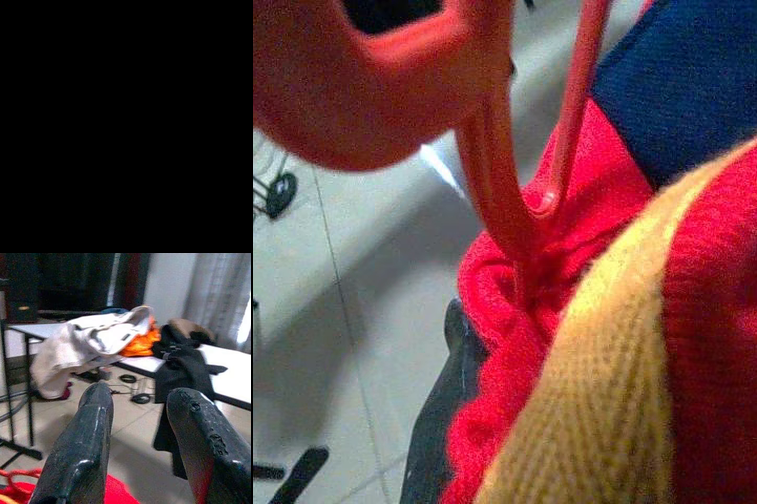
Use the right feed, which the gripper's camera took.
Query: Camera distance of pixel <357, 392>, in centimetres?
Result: 91.5
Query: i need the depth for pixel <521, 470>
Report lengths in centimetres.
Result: 5.4
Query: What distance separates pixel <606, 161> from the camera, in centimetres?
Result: 8.7
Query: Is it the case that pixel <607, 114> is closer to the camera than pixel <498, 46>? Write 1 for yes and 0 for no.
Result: 0
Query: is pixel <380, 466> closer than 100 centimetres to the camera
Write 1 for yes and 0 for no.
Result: 1
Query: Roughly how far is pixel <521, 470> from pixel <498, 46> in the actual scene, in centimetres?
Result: 5.4
